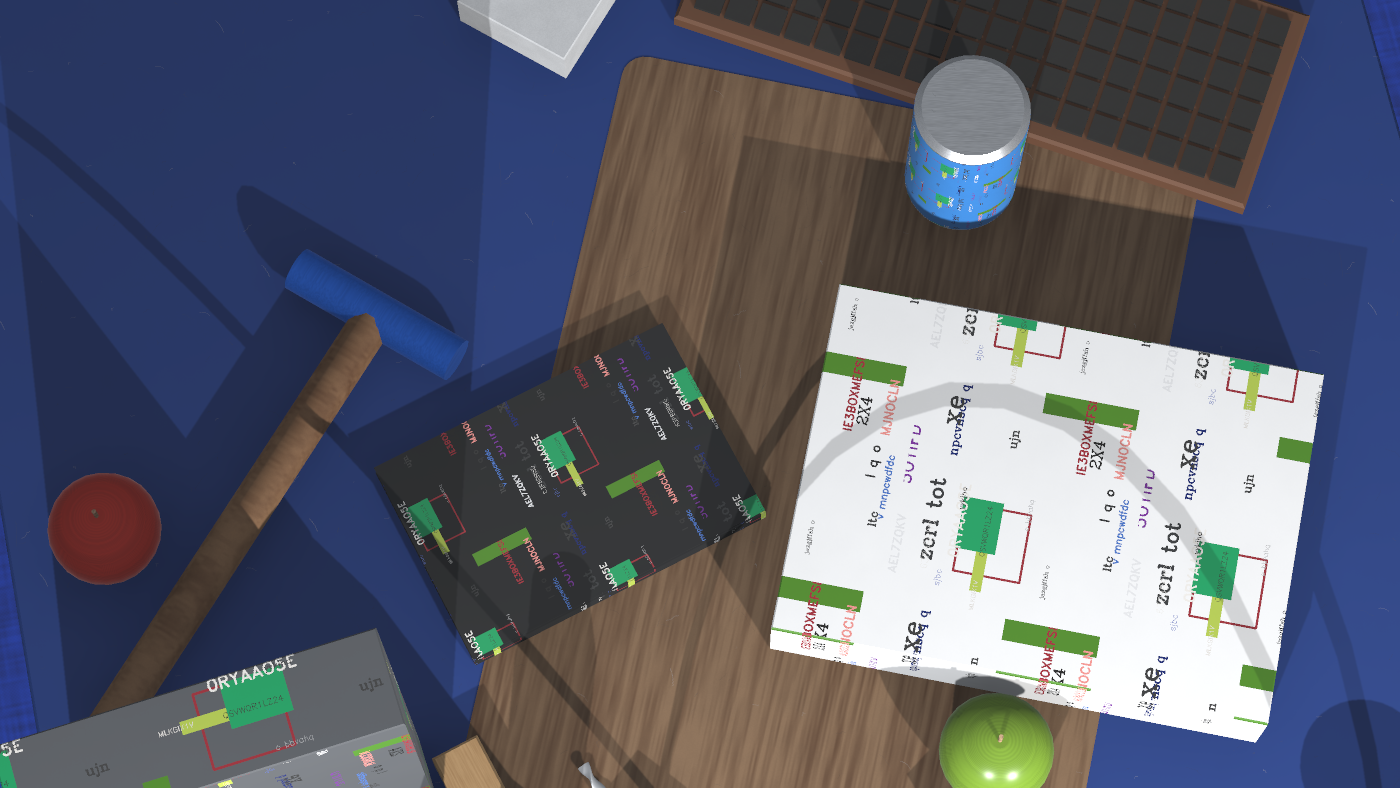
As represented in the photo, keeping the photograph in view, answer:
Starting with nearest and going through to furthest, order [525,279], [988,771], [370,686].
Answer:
[370,686], [988,771], [525,279]

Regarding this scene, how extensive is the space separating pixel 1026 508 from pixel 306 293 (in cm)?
43.9

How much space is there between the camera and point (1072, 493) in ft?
7.121

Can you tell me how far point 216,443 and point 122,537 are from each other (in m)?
0.099

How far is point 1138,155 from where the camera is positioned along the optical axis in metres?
2.268

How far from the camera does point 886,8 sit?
229.5cm

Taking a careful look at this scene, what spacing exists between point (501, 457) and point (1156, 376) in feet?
1.245

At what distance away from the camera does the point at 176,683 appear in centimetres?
219.7

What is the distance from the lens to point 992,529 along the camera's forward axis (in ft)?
7.102

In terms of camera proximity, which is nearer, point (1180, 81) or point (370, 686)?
point (370, 686)

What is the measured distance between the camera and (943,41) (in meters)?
2.287

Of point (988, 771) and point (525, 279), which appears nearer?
point (988, 771)

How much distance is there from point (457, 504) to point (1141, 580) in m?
0.394

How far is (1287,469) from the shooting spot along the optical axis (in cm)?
217.4

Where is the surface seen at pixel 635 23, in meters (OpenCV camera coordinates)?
(-0.039, -0.223, 2.309)

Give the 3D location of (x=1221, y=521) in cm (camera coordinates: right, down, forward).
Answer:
(29.4, 7.2, 216.5)

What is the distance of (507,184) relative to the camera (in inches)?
89.80

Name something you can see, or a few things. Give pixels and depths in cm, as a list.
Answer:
- book (569, 493): 221.4 cm
- hammer (284, 455): 220.8 cm
